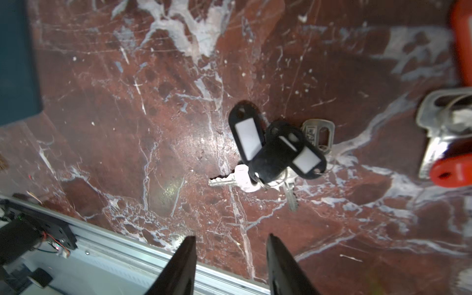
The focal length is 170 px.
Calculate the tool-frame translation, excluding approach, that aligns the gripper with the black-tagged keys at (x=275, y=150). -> Move 3.2 cm to the right and 3.2 cm up.
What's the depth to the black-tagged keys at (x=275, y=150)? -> About 12.3 cm.
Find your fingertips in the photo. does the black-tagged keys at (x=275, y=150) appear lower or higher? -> In the photo, the black-tagged keys at (x=275, y=150) appears higher than the fingertips.
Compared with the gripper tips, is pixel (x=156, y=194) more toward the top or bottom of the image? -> Pixel (x=156, y=194) is nearer the top of the image than the gripper tips.
